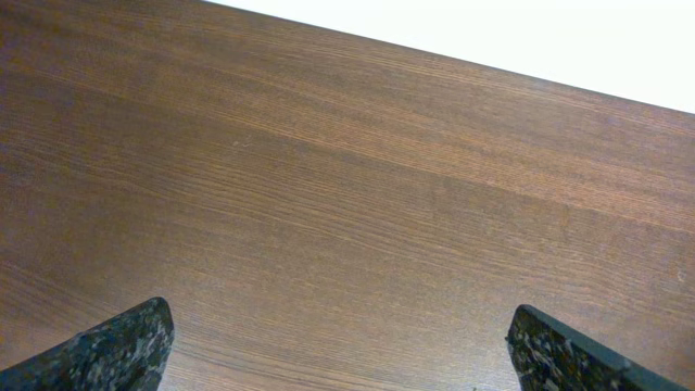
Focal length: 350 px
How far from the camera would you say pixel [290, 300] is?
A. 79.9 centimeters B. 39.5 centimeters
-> B. 39.5 centimeters
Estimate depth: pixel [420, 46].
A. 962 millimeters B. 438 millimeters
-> B. 438 millimeters
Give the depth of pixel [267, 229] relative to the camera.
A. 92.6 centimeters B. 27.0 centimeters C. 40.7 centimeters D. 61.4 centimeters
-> C. 40.7 centimeters
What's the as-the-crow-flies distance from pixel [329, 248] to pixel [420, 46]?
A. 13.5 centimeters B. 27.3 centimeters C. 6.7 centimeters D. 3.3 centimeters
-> B. 27.3 centimeters
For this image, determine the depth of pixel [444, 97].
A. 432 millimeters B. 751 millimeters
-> A. 432 millimeters
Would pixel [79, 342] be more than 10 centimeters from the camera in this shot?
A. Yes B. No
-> B. No
